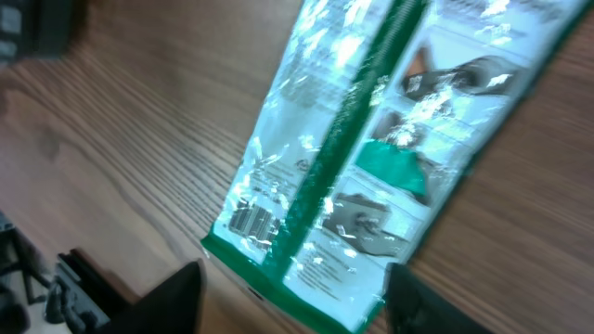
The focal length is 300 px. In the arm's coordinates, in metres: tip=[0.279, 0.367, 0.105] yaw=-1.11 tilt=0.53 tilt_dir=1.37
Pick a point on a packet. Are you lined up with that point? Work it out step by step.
Packet: at (406, 74)
Spot straight below the gripper: (362, 206)
Gap right in the image ≈ 0.022 m
Gap up in the image ≈ 0.077 m
Image right, in the arm's axes = (cos(yaw), sin(yaw)) = (cos(-1.11), sin(-1.11)) = (0.445, -0.896)
Image up, in the arm's axes = (-sin(yaw), cos(yaw)) = (0.896, 0.445)
Move = gap right × image right + gap up × image up = 0.022 × (0.445, -0.896) + 0.077 × (0.896, 0.445) = (0.079, 0.015) m
Goal = tip + move = (0.279, 0.367) + (0.079, 0.015) = (0.358, 0.382) m
Distance to move = √(0.079² + 0.015²) = 0.080 m
Lined up (within 0.02 m)? 0.080 ≥ 0.02, so no
